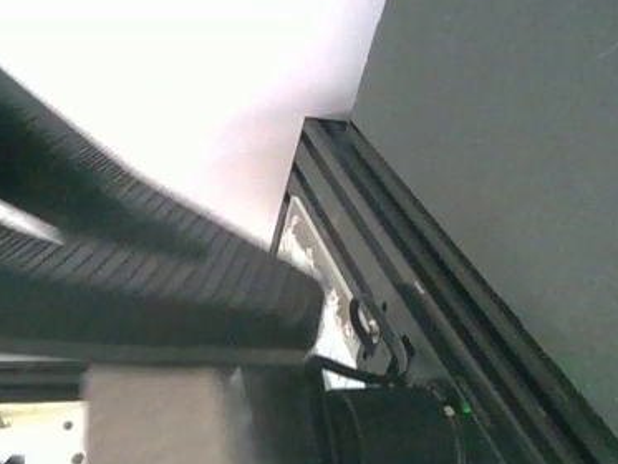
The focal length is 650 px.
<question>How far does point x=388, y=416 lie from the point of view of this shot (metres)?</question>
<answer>0.302m.</answer>
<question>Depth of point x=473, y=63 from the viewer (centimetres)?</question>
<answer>35.4cm.</answer>
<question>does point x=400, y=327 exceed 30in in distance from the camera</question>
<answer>Nope.</answer>
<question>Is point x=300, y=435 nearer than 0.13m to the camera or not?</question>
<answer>Nope.</answer>
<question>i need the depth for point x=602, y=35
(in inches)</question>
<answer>10.9in.</answer>
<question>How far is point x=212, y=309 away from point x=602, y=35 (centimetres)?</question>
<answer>25.7cm.</answer>
